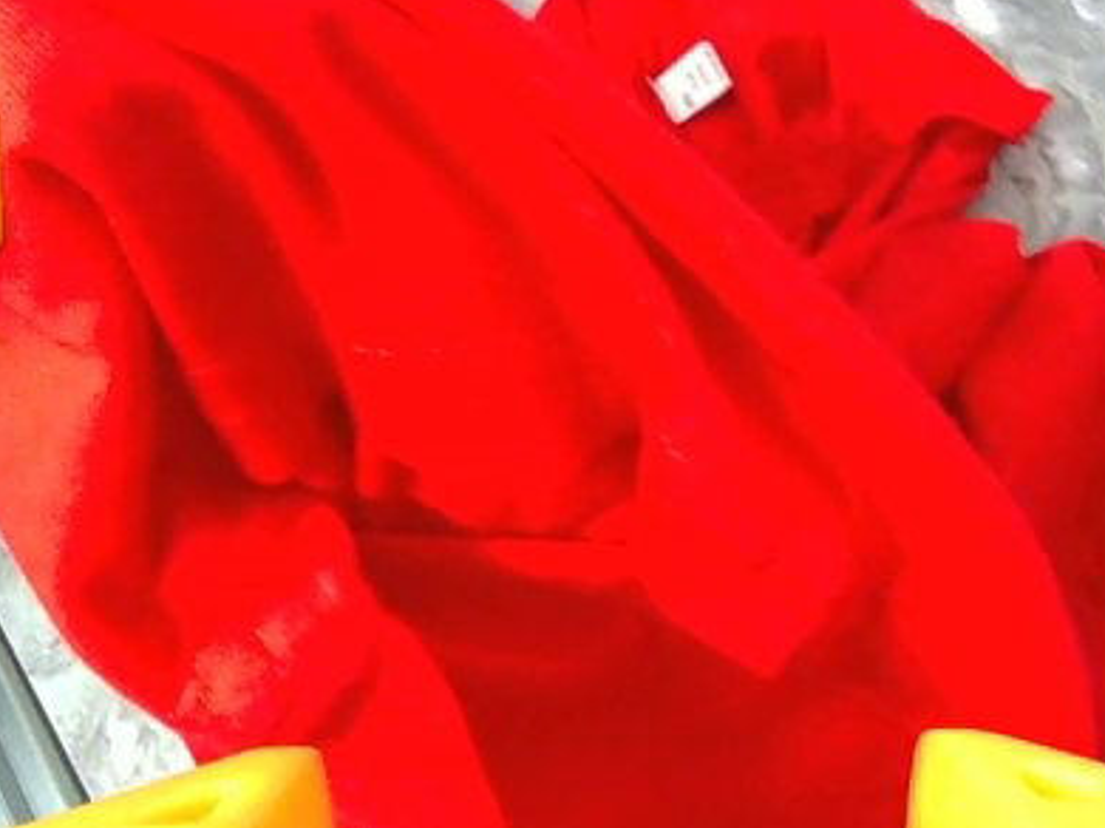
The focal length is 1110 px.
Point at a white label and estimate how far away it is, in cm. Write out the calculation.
Pixel: (695, 80)
Edge pixels: (663, 103), (721, 62)
Span in the image = √((721 - 663)² + (103 - 62)²) = 71 px
Actual span ≈ 2.9 cm
Distance from the camera = focal length · actual span / span in the image = 1110 · 2.9 / 71 = 45.3 cm
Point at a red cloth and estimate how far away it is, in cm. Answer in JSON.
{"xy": [392, 401], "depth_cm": 11.7}
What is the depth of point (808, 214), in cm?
37.9
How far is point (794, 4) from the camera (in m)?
0.465
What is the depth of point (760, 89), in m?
0.427
